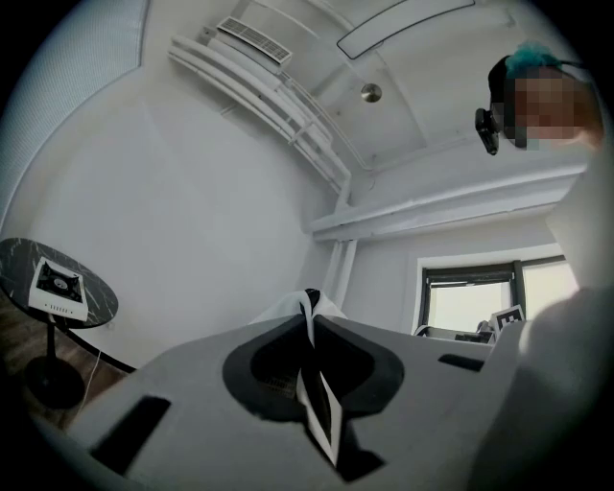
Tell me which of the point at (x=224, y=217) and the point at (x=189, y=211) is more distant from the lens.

the point at (x=224, y=217)

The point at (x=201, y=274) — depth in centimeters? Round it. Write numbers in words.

one hundred six centimetres

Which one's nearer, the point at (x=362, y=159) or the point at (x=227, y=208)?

the point at (x=227, y=208)

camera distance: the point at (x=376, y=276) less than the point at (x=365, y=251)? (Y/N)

Y

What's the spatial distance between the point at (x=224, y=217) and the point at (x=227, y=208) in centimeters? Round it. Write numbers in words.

nine centimetres

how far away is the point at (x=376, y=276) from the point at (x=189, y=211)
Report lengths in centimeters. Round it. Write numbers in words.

one hundred eighty-six centimetres

